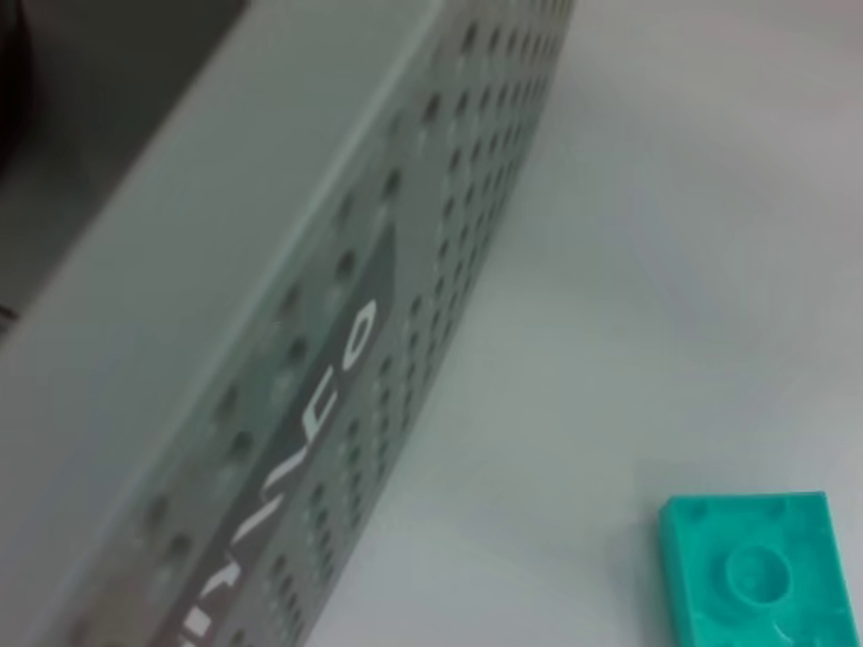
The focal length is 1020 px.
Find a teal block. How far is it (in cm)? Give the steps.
Pixel: (750, 560)
Endpoints: (667, 584), (840, 567)
Size in pixels = sqrt((840 - 667)^2 + (584 - 567)^2) = 174 px
Physical size ≈ 3.3 cm
Depth = focal length * physical size / size in pixels = 1020 * 3.3 / 174 = 19.3 cm
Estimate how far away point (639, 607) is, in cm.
20.7
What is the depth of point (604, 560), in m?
0.210
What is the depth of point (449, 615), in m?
0.204
